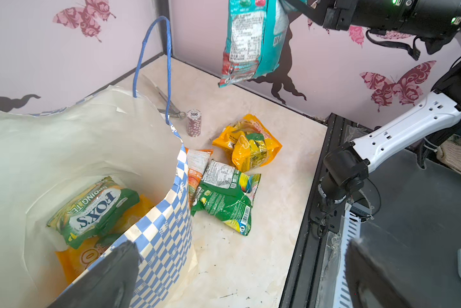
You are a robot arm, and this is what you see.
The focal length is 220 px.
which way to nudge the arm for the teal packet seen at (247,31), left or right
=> right
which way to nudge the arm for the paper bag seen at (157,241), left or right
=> left
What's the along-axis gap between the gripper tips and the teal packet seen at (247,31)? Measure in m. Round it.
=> 0.26 m
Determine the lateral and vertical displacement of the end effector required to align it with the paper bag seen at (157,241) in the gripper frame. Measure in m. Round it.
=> left 0.08 m; down 0.11 m
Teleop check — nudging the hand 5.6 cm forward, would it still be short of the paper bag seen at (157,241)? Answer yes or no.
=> yes
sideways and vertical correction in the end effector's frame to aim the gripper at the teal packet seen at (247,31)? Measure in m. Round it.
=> right 0.01 m; up 0.07 m
